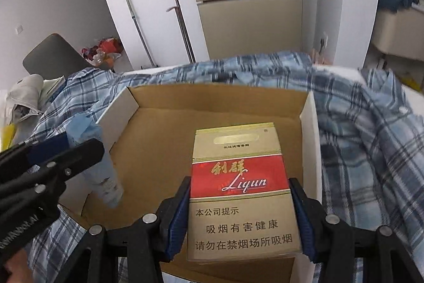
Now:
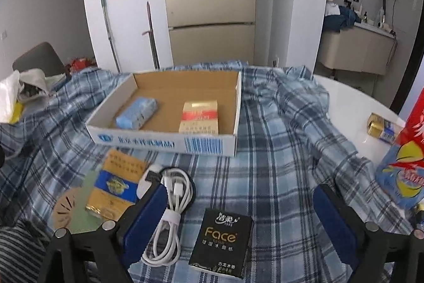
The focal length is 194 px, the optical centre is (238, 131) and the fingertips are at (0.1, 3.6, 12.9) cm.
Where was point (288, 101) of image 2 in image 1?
[395, 175]
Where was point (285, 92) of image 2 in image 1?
[390, 150]
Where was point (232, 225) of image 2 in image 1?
out of view
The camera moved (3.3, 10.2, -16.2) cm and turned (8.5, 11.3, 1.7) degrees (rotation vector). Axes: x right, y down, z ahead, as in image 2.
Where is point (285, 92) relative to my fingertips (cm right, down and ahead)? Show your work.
Match in image 1: (390, 150)
Lens distortion: significant, but it mostly cancels in the depth
Without the rotation = (390, 150) rotated by (-8.5, -11.3, -1.7) degrees = (339, 172)
Parallax in y = 172 - 92 = 80 px
Pixels from centre = 172 - 131 = 41 px
Depth = (focal length * move down - pixels from centre * move ahead) / parallax = (194 * 10.2 - 41 * (-16.2)) / 80 = (1978.8 - (-664.2)) / 80 = 2643 / 80 = 33.0 cm
Right of the camera ≈ 8.2 cm
Down from the camera ≈ -6.8 cm
From the fingertips = (right, down, depth) - fingertips = (8.2, -6.8, 33.0) - (0.1, 3.6, 12.9) = (8.1, -10.4, 20.1) cm
Between the fingers? no
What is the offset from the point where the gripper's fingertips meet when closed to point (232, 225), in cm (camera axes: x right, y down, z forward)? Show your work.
Match in image 1: out of view, so can't triangulate
Depth ≈ 16.6 cm
Right of the camera ≈ -0.5 cm
Down from the camera ≈ 8.8 cm
From the fingertips = (right, down, depth) - fingertips = (-0.5, 8.8, 16.6) - (0.1, 3.6, 12.9) = (-0.6, 5.2, 3.7) cm
Between the fingers? no
